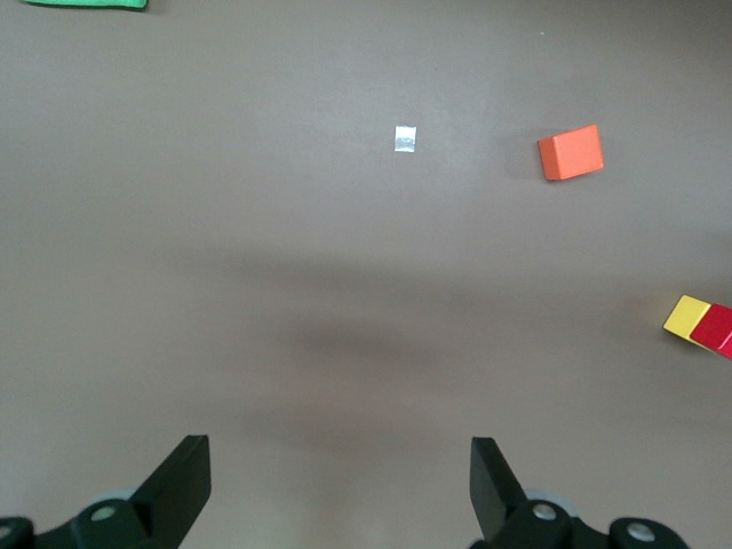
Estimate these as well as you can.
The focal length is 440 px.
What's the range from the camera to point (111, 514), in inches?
4.0
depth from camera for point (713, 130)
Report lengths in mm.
524
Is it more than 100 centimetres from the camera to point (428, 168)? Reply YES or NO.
NO
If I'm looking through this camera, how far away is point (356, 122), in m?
0.531
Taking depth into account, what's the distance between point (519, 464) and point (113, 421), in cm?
58.3
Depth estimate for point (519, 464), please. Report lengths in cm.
62.8
